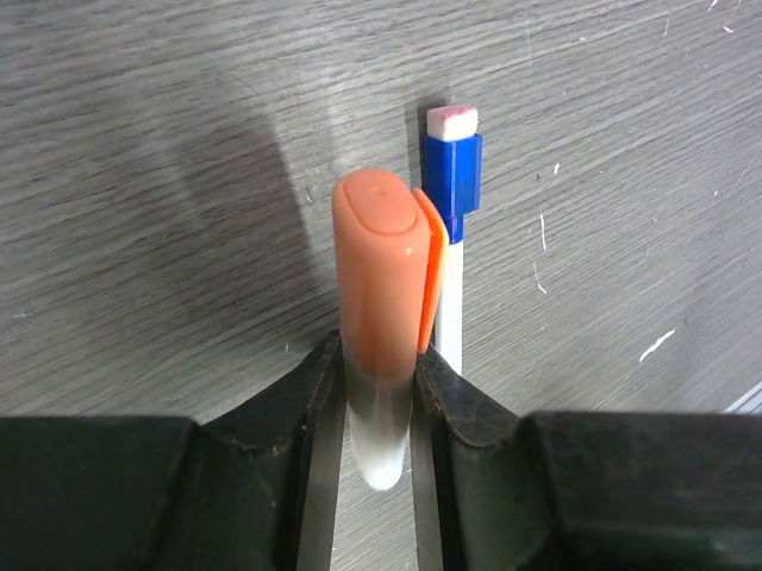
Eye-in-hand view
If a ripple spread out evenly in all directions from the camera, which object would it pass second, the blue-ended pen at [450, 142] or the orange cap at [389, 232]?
the blue-ended pen

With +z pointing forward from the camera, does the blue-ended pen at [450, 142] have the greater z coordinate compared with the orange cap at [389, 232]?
yes

